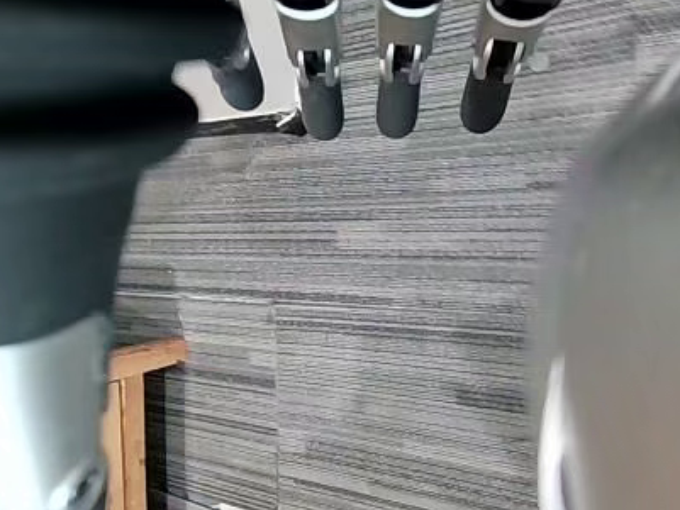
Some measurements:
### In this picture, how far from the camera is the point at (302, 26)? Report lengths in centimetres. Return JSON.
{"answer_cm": 13.1}

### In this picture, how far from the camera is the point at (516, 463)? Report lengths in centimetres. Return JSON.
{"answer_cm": 57.6}

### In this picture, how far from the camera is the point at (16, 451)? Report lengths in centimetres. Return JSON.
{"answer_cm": 6.8}

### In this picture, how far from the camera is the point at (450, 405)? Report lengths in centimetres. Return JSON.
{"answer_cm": 61.8}

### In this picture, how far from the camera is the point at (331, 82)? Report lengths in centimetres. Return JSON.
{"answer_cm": 15.3}

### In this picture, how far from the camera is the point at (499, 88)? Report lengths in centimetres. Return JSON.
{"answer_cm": 14.8}

